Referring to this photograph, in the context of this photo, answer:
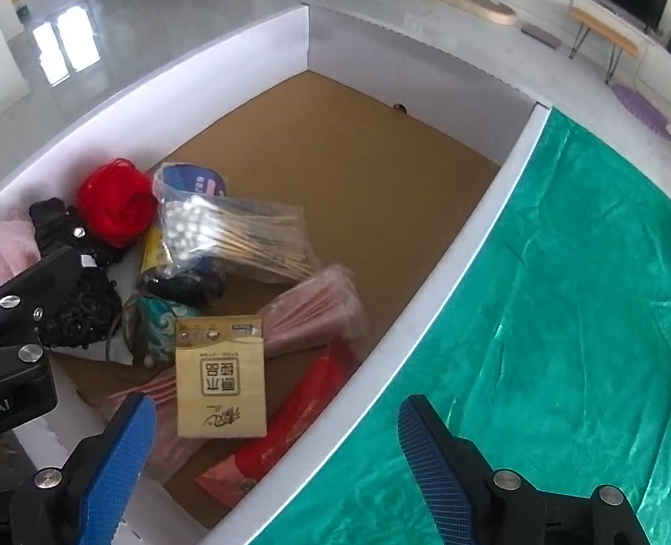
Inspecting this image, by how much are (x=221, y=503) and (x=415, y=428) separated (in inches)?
7.18

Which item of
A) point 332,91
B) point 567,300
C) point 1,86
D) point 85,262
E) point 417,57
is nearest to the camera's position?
point 85,262

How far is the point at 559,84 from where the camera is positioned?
161.9cm

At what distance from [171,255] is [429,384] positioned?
0.20 metres

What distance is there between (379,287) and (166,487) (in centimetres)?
21.9

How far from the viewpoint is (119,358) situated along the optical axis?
249mm

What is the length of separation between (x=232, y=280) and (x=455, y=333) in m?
0.18

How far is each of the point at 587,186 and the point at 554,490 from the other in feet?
1.16

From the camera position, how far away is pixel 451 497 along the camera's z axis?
0.08m

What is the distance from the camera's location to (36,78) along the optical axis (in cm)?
145.1

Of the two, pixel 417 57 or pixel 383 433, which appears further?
pixel 417 57

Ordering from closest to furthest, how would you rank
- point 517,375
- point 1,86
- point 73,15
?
point 517,375
point 1,86
point 73,15

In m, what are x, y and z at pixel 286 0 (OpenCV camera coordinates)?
(-0.212, -1.566, 1.860)

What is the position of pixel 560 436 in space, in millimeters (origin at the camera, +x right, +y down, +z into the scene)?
(185, 124, 257)

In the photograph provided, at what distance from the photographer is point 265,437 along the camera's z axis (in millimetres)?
227

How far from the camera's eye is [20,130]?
1.23m

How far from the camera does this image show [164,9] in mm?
1829

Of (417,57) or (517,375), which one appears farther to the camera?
(417,57)

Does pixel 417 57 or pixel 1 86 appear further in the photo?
pixel 1 86

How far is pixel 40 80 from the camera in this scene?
1.44m

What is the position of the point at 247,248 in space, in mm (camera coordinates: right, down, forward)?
(-59, -16, 260)

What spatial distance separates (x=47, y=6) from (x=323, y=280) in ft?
12.30

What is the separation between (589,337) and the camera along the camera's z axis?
0.998 feet
